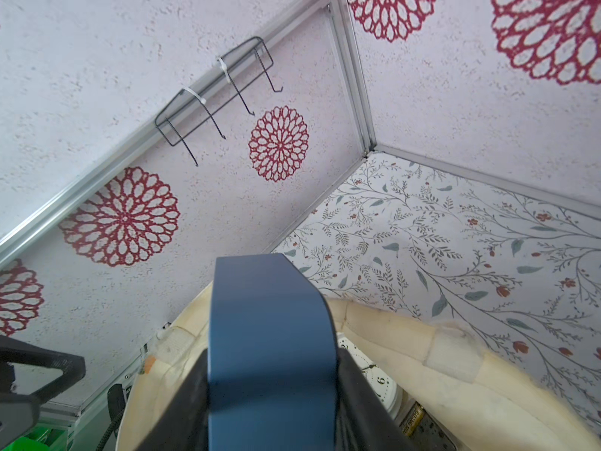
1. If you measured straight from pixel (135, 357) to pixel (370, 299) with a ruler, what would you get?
61.1 cm.
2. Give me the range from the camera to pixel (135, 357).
62.4 cm.
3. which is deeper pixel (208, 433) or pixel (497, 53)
Pixel (497, 53).
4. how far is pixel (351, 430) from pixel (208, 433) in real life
4.5 cm.
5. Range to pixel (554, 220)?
45.4 cm.
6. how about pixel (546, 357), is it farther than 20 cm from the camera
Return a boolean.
True
